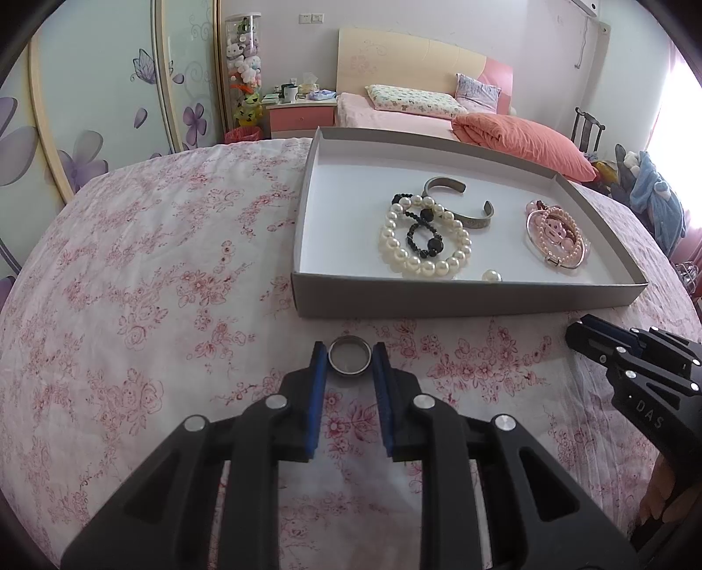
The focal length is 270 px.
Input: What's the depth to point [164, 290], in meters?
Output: Roughly 0.145 meters from the viewpoint.
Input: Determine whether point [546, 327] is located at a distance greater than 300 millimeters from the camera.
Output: No
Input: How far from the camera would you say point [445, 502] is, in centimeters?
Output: Around 4.0 centimeters.
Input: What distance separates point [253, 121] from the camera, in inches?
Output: That's 62.7 inches.
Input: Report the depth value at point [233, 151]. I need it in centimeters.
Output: I'd say 28.1 centimeters.
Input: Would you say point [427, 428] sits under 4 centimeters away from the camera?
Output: No
